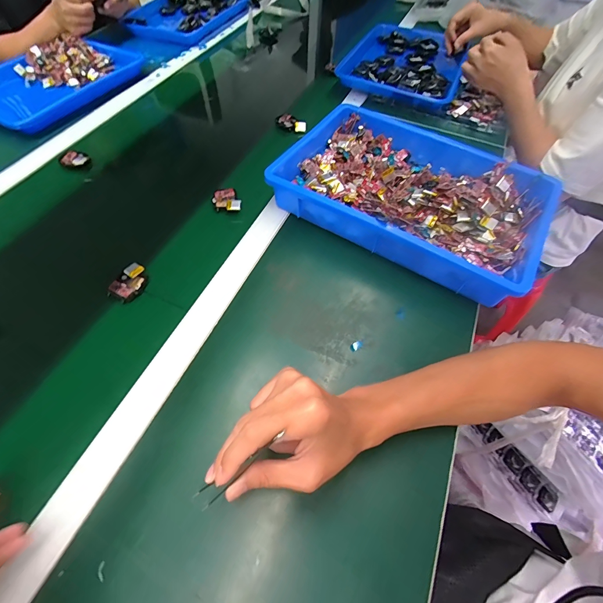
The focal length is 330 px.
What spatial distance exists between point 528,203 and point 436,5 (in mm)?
804

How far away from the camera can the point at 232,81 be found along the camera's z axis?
185.0 centimetres

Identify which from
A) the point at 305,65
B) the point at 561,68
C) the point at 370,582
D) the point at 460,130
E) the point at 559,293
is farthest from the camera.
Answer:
the point at 305,65

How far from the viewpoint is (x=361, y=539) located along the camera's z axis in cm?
29.7

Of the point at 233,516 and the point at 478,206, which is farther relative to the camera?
the point at 478,206

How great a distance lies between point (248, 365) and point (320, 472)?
6.37 inches

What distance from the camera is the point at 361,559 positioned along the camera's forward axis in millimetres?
288

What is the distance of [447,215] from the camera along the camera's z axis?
19.20 inches

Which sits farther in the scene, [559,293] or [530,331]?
[559,293]

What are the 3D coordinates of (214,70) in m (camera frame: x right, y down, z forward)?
(-0.559, -1.486, 2.096)

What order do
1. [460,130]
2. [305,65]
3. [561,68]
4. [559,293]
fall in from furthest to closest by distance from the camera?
1. [305,65]
2. [559,293]
3. [561,68]
4. [460,130]

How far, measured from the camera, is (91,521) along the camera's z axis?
28.5cm

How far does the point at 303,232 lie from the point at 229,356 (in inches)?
8.61

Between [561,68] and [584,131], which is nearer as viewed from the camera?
[584,131]

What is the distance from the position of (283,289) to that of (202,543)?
27.8 centimetres

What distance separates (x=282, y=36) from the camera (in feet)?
4.69

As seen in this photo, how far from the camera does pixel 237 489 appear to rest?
0.25 m

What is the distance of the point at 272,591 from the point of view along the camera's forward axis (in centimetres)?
27.1

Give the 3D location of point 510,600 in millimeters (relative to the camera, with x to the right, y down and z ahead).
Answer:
(228, 326, 354)

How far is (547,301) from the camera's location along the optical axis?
4.097 feet

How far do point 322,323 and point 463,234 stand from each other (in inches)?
9.58

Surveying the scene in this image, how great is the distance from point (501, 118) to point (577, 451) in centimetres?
67.3

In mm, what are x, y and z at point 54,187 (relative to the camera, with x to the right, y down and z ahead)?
(-416, -192, 549)
